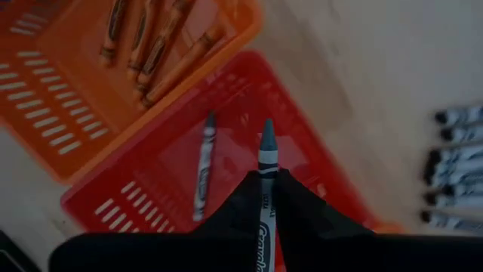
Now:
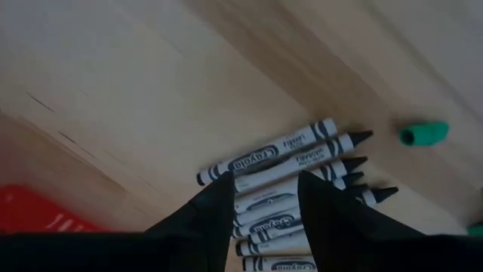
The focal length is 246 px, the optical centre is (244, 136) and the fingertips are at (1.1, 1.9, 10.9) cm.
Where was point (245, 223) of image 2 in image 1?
[461, 169]
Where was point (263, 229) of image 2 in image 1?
[474, 180]
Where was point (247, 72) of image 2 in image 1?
out of view
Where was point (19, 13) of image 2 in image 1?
out of view
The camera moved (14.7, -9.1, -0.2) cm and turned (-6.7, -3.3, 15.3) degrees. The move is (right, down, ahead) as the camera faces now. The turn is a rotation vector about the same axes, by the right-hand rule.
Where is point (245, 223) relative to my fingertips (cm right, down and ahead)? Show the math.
In image 1: (461, 169)
Lens distortion: small
Corrected for the turn = (461, 169) rotated by (6.7, 3.3, -15.3) degrees = (486, 78)
Disparity in x = 486 − 245 = 241 px
Pixels from centre = 486 − 244 = 242 px
Depth = (focal length × move right − pixels from centre × move ahead) / disparity = (246 × 14.7 − 242 × (-0.2)) / 241 = (3616.2 − (-48.4)) / 241 = 3664.6 / 241 = 15.2 cm
Right of the camera = (x − centre x) × depth / focal length = (245 − 244) × 15.2 / 246 = 0.1 cm
Down from the camera = (y − centre y) × depth / focal length = (223 − 136) × 15.2 / 246 = 5.4 cm
From the fingertips = (right, down, depth) − fingertips = (0.1, 5.4, 15.2) − (1.1, 1.9, 10.9) = (-1.0, 3.5, 4.3) cm
Between the fingers? no
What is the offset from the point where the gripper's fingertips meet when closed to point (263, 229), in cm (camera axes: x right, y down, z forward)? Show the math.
In image 1: (474, 180)
Lens distortion: small
Corrected for the turn = (474, 180) rotated by (6.7, 3.3, -15.3) degrees = (502, 85)
Disparity in x = 502 − 263 = 239 px
Pixels from centre = 502 − 244 = 258 px
Depth = (focal length × move right − pixels from centre × move ahead) / disparity = (246 × 14.7 − 258 × (-0.2)) / 239 = (3616.2 − (-51.6)) / 239 = 3667.8 / 239 = 15.3 cm
Right of the camera = (x − centre x) × depth / focal length = (263 − 244) × 15.3 / 246 = 1.2 cm
Down from the camera = (y − centre y) × depth / focal length = (229 − 136) × 15.3 / 246 = 5.8 cm
From the fingertips = (right, down, depth) − fingertips = (1.2, 5.8, 15.3) − (1.1, 1.9, 10.9) = (0.1, 3.9, 4.4) cm
Between the fingers? no
